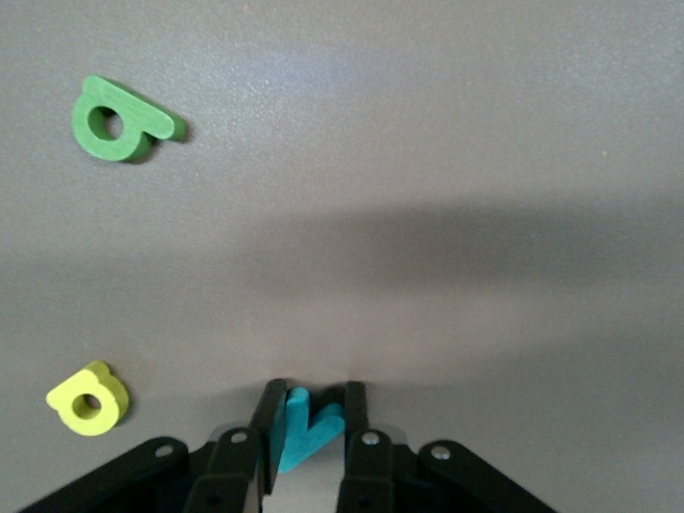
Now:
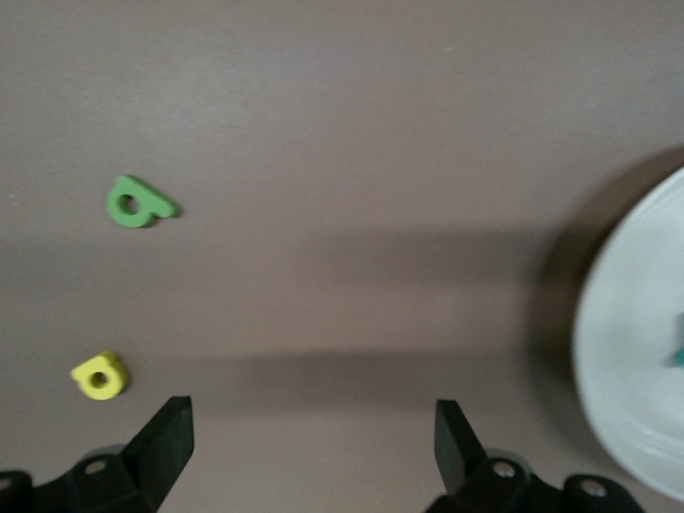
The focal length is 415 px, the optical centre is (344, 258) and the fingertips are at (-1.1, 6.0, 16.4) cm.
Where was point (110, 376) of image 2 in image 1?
[103, 399]
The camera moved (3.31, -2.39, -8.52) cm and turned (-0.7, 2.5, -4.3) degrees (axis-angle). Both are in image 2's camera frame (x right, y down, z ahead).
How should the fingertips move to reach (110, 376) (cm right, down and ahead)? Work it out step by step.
Match in image 1: (103, 399)
Lens distortion: small
Without the rotation = (103, 399) rotated by (0.7, -2.5, 4.3) degrees = (69, 378)
Shift in x = 69 - 110 = -41 px
Pixels from centre = 69 - 344 = -275 px
Depth = (focal length * move right - pixels from centre * move ahead) / shift = (415 * 3.31 - (-275) * (-8.52)) / (-41) = (1373.65 - 2343) / (-41) = -969.35 / (-41) = 23.6 cm
Right of the camera = (x - centre x) * depth / focal length = (110 - 344) * 23.6 / 415 = -13.3 cm
Down from the camera = (y - centre y) * depth / focal length = (376 - 258) * 23.6 / 415 = 6.7 cm
Offset = (right, down, depth) - fingertips = (-13.3, 6.7, 23.6) - (-1.1, 6.0, 16.4) = (-12.2, 0.7, 7.2) cm
Between the fingers? no
